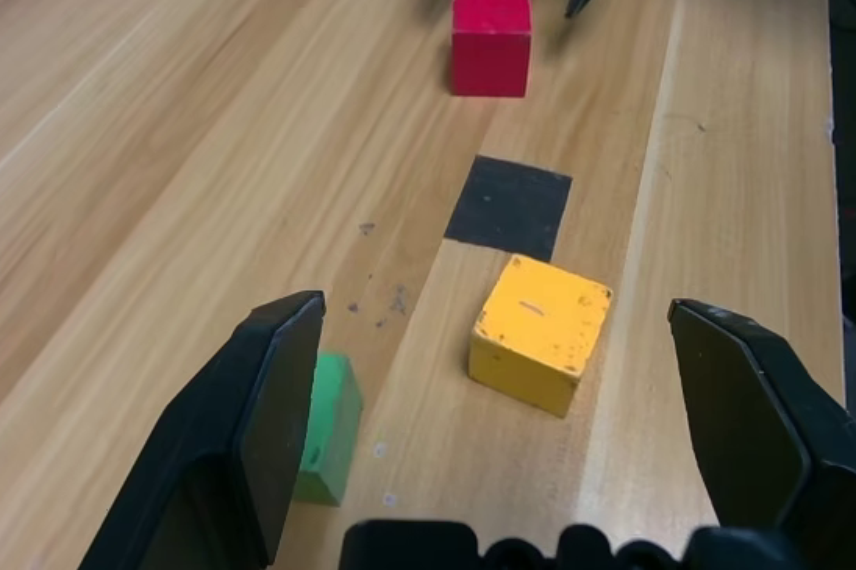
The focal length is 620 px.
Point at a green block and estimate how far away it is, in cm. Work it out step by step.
Position in the image: (335, 417)
Edges: (318, 502), (344, 356)
Span in pixels = √((344 - 318)² + (502 - 356)²) = 148 px
Real span ≈ 4.9 cm
Distance = focal length · real span / span in pixels = 620 · 4.9 / 148 = 20.5 cm
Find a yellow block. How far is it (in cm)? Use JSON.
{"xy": [536, 331], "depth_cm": 20.6}
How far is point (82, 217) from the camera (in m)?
0.283
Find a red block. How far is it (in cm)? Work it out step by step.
Position in the image: (491, 32)
Edges: (452, 42), (530, 42)
Span in pixels = 530 - 452 = 78 px
Real span ≈ 3.8 cm
Distance = focal length · real span / span in pixels = 620 · 3.8 / 78 = 30.2 cm
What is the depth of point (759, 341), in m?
0.097
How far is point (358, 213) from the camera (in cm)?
28.3
